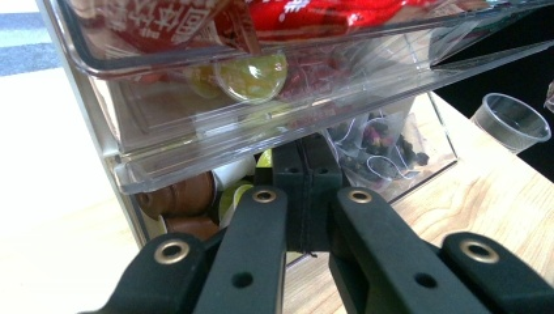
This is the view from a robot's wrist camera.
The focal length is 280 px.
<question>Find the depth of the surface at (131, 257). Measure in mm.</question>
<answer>From where the picture was taken, the surface at (131, 257) is about 222 millimeters away.</answer>
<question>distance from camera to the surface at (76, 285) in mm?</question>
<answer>The surface at (76, 285) appears at a camera distance of 202 millimeters.</answer>
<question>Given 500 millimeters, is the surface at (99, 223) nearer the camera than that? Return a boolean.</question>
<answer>true</answer>
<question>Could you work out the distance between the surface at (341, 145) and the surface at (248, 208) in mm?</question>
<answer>Straight-line distance, the surface at (341, 145) to the surface at (248, 208): 183 millimeters.</answer>
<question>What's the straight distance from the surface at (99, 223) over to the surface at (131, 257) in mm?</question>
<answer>As the crow flies, the surface at (99, 223) to the surface at (131, 257) is 41 millimeters.</answer>
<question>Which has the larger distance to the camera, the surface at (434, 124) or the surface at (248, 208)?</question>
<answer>From the camera's viewpoint, the farther of the surface at (434, 124) and the surface at (248, 208) is the surface at (434, 124).</answer>
